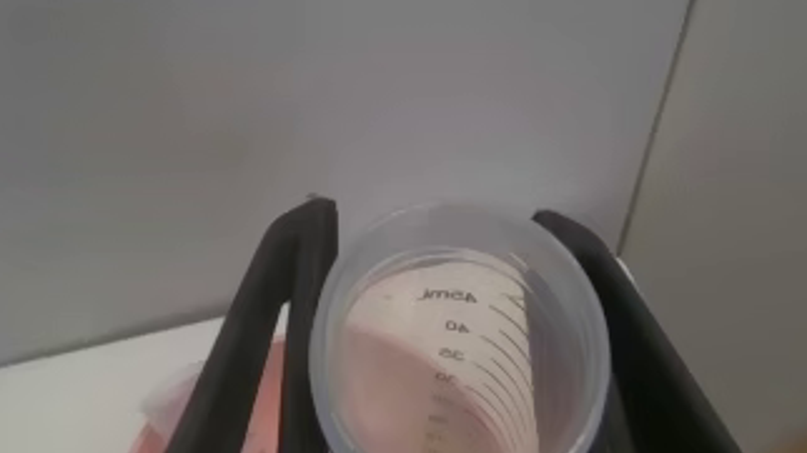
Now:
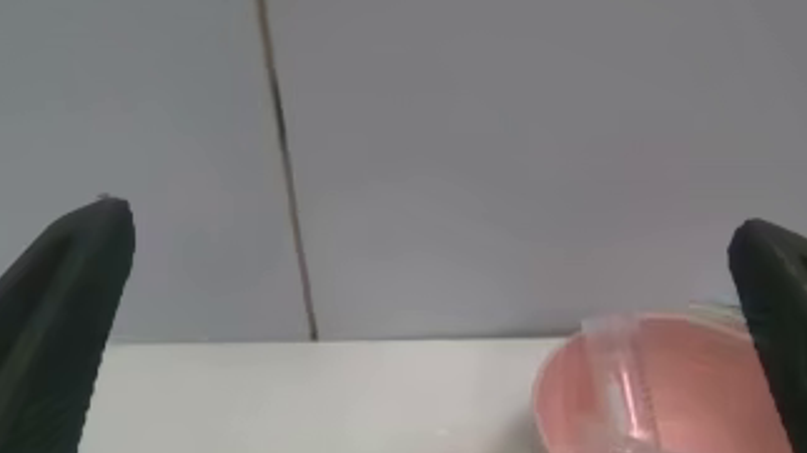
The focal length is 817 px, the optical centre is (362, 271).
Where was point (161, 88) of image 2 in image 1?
out of view
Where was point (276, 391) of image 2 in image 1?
out of view
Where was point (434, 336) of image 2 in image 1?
[49, 351]
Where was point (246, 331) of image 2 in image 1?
out of view
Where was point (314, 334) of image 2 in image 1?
out of view
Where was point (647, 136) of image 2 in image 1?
[223, 61]
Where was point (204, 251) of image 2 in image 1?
out of view
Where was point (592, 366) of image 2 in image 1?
hidden
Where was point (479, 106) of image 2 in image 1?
out of view
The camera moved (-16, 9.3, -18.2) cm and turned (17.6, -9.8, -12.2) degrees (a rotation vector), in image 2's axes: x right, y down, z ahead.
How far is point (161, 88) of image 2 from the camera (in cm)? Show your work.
Same point in image 1: out of view, so can't triangulate
Estimated depth ~ 48.0 cm
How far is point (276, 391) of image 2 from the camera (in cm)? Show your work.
Same point in image 1: out of view, so can't triangulate
Estimated depth ~ 56.4 cm
